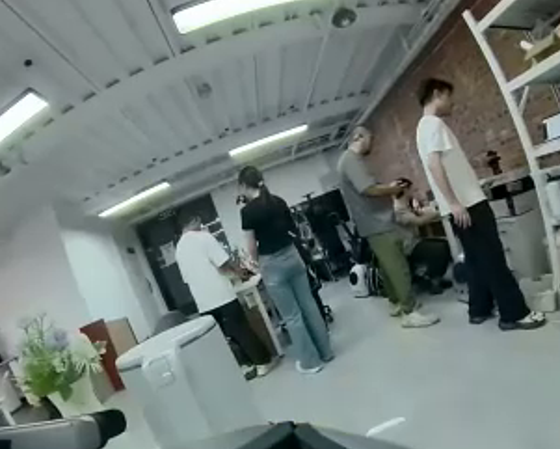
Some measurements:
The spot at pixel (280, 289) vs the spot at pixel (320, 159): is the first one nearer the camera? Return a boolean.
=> True
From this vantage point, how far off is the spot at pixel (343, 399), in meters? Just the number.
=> 1.36
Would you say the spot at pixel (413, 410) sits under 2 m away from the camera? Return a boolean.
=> True
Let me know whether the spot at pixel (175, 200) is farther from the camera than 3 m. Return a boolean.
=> True
